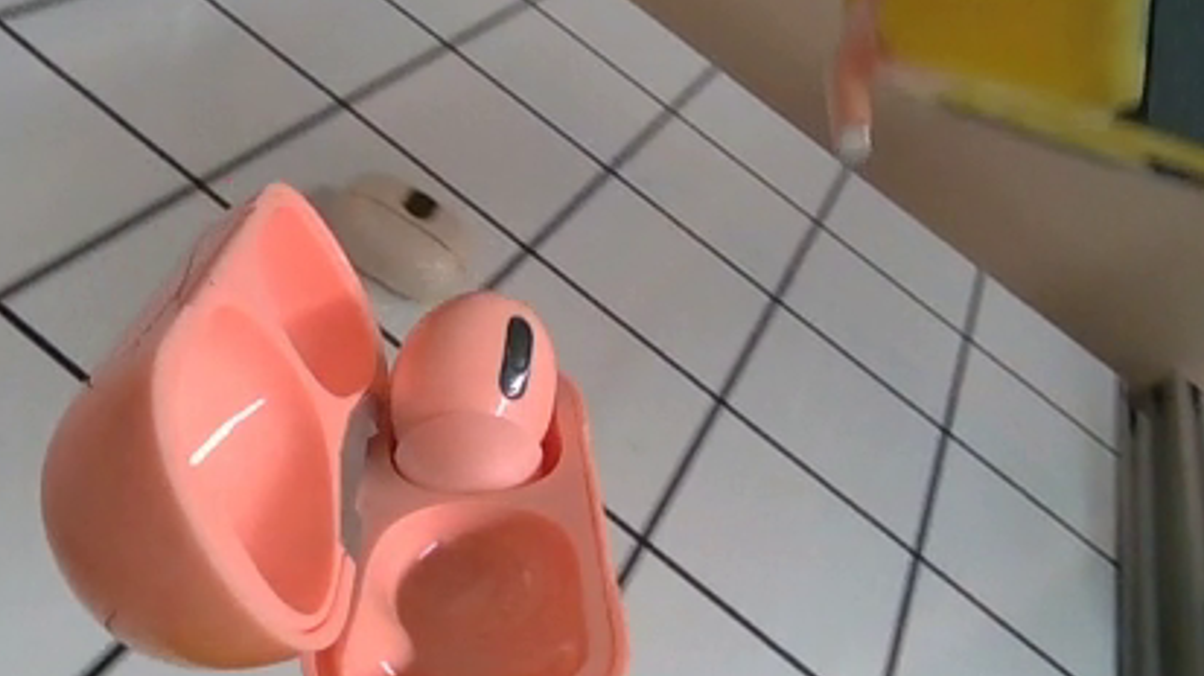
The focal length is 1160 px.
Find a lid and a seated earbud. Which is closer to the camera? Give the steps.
Lid: at (193, 464), depth ≈ 6.7 cm
Seated earbud: at (479, 368), depth ≈ 9.8 cm
Comparison: 6.7 < 9.8
Closer to the camera: lid
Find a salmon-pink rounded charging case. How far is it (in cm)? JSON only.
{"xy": [459, 648], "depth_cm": 7.9}
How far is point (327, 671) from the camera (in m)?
0.07
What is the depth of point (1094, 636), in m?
0.48
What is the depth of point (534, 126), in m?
0.55
